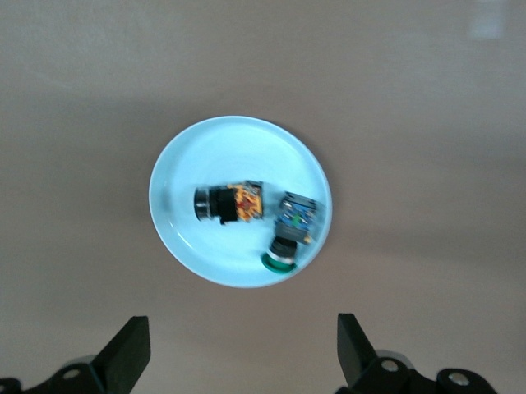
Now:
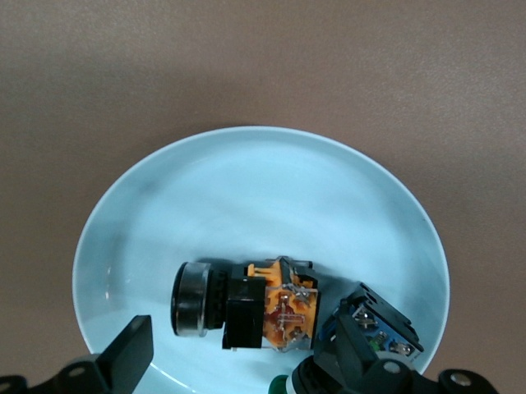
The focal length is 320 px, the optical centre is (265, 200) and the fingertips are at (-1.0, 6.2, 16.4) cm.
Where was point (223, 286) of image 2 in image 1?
[216, 194]
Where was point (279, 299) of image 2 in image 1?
[242, 195]
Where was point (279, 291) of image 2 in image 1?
[241, 192]
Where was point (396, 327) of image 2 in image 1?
[305, 204]
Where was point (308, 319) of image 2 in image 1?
[258, 204]
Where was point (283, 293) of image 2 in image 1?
[243, 192]
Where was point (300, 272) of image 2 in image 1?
[253, 184]
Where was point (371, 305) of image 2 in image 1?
[291, 199]
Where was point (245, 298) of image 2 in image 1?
[226, 197]
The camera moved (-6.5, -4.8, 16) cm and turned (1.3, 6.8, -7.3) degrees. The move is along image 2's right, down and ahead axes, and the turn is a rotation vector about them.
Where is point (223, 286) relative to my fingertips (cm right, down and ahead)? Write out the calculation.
In image 1: (216, 194)
Lens distortion: small
Without the rotation = (216, 194) rotated by (-1.3, -6.8, 7.3) degrees = (177, 192)
Shift in y = 192 - 286 = -94 px
Pixels from centre = 192 - 200 = -8 px
Depth = (focal length * move down - pixels from centre * move ahead) / shift = (320 * (-4.8) - (-8) * 16) / (-94) = (-1536 - (-128)) / (-94) = -1408 / (-94) = 15.0 cm
Right of the camera = (x - centre x) * depth / focal length = (223 - 265) * 15.0 / 320 = -2.0 cm
Down from the camera = (y - centre y) * depth / focal length = (286 - 200) * 15.0 / 320 = 4.0 cm
Offset = (right, down, depth) - fingertips = (-2.0, 4.0, 15.0) - (-1.0, 6.2, 16.4) = (-1.0, -2.2, -1.4) cm
If I closed now, would that point be between the fingertips? no
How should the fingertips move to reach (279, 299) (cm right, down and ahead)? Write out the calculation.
In image 1: (242, 195)
Lens distortion: small
Without the rotation = (242, 195) rotated by (-1.3, -6.8, 7.3) degrees = (204, 197)
Shift in y = 197 - 299 = -102 px
Pixels from centre = 197 - 200 = -3 px
Depth = (focal length * move down - pixels from centre * move ahead) / shift = (320 * (-4.8) - (-3) * 16) / (-102) = (-1536 - (-48)) / (-102) = -1488 / (-102) = 14.6 cm
Right of the camera = (x - centre x) * depth / focal length = (279 - 265) * 14.6 / 320 = 0.6 cm
Down from the camera = (y - centre y) * depth / focal length = (299 - 200) * 14.6 / 320 = 4.5 cm
Offset = (right, down, depth) - fingertips = (0.6, 4.5, 14.6) - (-1.0, 6.2, 16.4) = (1.6, -1.7, -1.8) cm
If I closed now, would that point be between the fingertips? no
